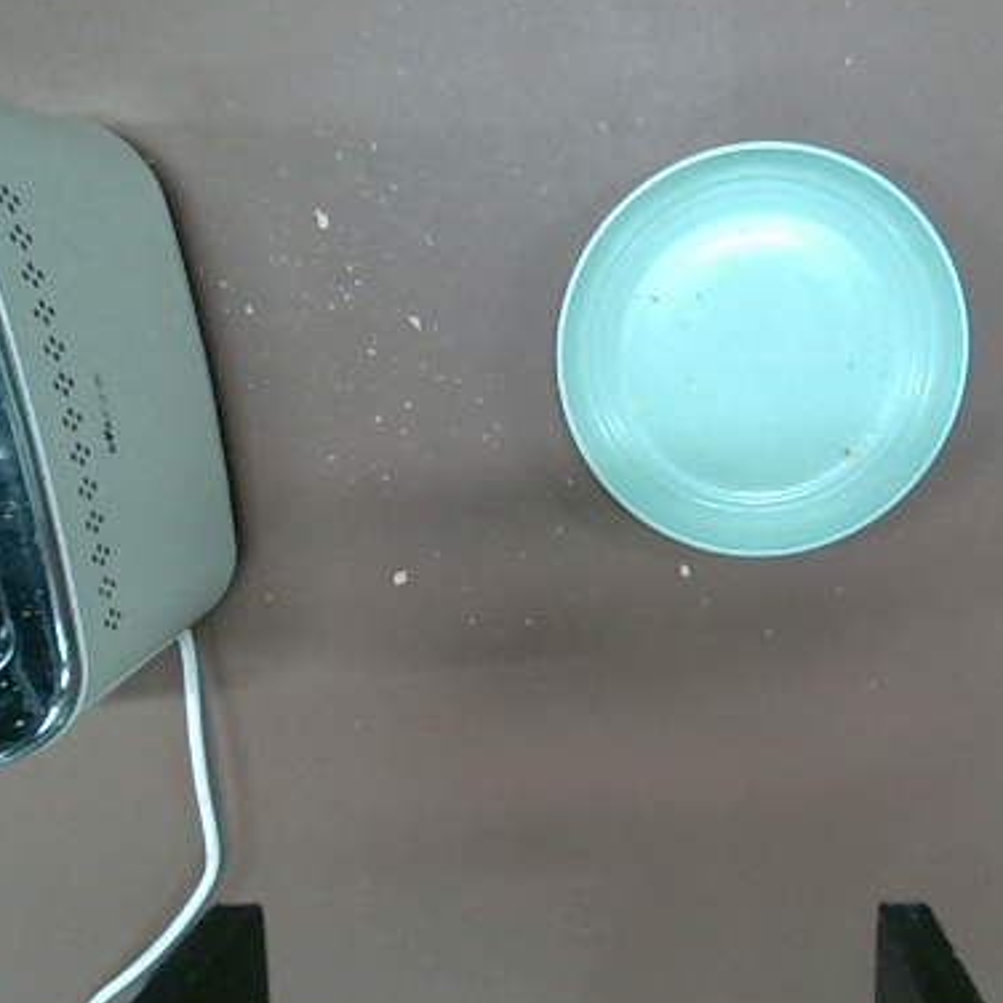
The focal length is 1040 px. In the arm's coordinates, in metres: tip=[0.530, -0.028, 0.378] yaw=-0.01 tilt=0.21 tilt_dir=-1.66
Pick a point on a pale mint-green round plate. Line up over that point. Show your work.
Pale mint-green round plate: at (766, 334)
Going straight down, the gripper lands at: (629, 438)
Gap right in the image ≈ 0.069 m
Gap up in the image ≈ 0.050 m
Image right, in the arm's axes = (cos(yaw), sin(yaw)) = (cos(-0.01), sin(-0.01)) = (1.000, -0.010)
Image up, in the arm's axes = (-sin(yaw), cos(yaw)) = (0.010, 1.000)
Move = gap right × image right + gap up × image up = 0.069 × (1.000, -0.010) + 0.050 × (0.010, 1.000) = (0.070, 0.049) m
Goal = tip + move = (0.530, -0.028) + (0.070, 0.049) = (0.600, 0.021) m
Distance to move = √(0.070² + 0.049²) = 0.085 m
Lined up before moving (within 0.02 m)? 0.085 ≥ 0.02, so no
